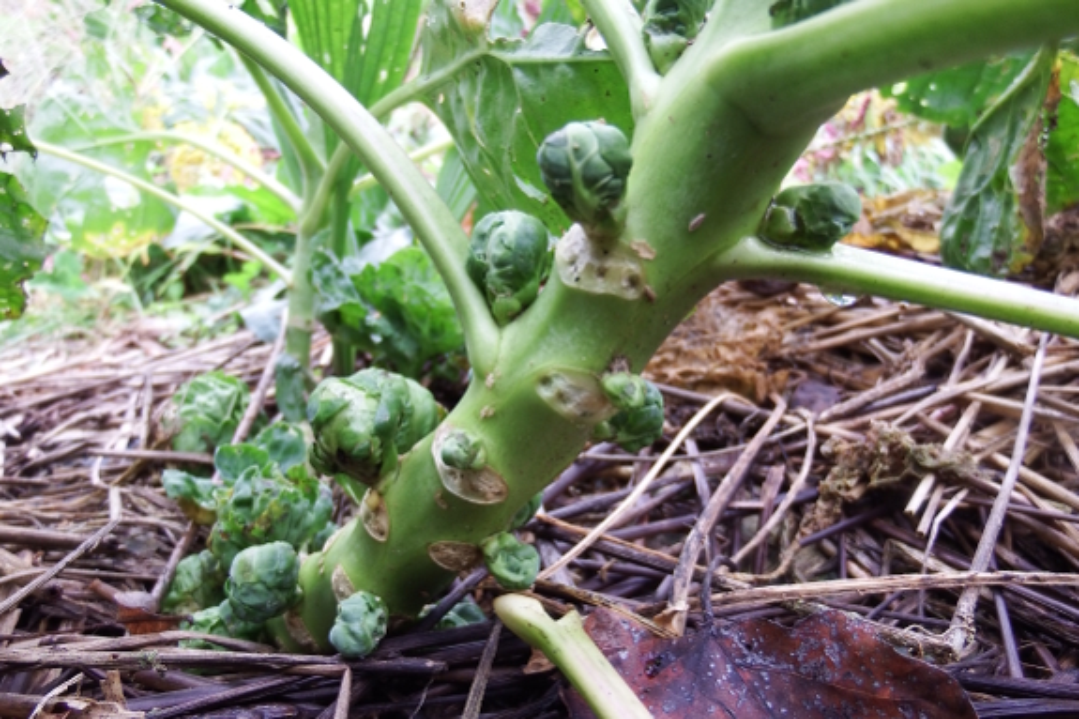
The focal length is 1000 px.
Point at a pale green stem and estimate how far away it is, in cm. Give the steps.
Position in the image: (175, 203)
Opposite edges: (34, 141), (291, 273)
Size in the image = sqrt((291 - 34)^2 + (273 - 141)^2) = 289 px
Physical size ≈ 13.7 cm
Depth = focal length * physical size / size in the image = 1000 * 13.7 / 289 = 47.4 cm
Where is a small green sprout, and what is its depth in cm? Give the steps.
Position in the image: (368, 423)
Opposite edges: (312, 445), (432, 397)
Size in the image = sqrt((432 - 312)^2 + (445 - 397)^2) = 129 px
Physical size ≈ 3.3 cm
Depth = focal length * physical size / size in the image = 1000 * 3.3 / 129 = 25.6 cm
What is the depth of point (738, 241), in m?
0.233
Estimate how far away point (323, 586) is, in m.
0.277
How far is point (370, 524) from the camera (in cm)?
26.6
